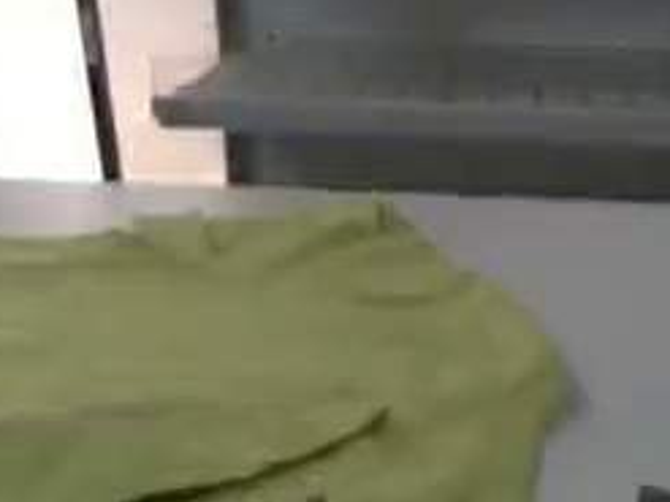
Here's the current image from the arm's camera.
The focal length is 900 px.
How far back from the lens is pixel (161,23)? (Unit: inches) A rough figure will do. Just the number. 69
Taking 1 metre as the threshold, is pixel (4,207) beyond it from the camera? No
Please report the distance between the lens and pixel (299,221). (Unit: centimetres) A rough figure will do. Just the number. 52
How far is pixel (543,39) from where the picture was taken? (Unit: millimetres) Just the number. 1407
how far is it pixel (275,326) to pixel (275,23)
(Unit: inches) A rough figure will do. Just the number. 46
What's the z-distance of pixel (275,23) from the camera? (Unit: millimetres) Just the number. 1488
